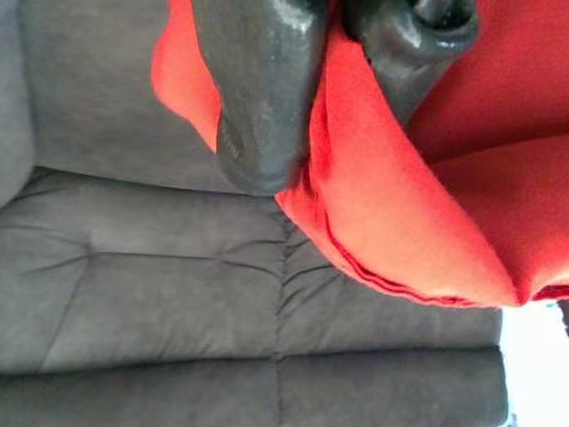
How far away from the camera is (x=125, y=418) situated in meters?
0.765

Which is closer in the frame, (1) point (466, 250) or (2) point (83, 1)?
(1) point (466, 250)

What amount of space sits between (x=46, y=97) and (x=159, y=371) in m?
0.497

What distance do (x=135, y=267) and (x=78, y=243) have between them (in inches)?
4.02

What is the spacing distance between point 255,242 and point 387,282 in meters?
0.865

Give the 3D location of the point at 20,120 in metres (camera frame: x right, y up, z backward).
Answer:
(-0.334, 0.118, -0.593)

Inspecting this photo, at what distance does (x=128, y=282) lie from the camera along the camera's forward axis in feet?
2.667

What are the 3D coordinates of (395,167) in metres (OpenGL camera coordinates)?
(0.015, 0.006, -0.059)

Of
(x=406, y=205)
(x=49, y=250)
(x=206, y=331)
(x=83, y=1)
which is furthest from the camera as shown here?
(x=206, y=331)

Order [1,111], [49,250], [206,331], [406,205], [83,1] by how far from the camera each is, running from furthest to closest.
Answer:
[206,331] > [49,250] > [1,111] > [83,1] > [406,205]

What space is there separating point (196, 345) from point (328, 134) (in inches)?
34.01

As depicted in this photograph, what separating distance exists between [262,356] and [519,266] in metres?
0.917

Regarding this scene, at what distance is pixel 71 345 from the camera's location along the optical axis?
767mm

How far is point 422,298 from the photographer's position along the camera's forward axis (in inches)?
3.09

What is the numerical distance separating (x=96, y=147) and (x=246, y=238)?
0.338 m

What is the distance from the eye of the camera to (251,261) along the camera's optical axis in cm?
92.9

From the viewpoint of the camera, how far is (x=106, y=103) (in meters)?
0.607

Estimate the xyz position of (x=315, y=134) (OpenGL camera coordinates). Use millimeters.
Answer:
(4, 11, -62)

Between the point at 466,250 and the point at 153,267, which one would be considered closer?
the point at 466,250

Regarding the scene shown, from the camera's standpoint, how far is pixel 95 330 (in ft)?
2.569

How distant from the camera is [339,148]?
0.061 metres

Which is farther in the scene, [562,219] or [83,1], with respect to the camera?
[83,1]

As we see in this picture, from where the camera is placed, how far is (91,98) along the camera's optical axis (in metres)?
0.596
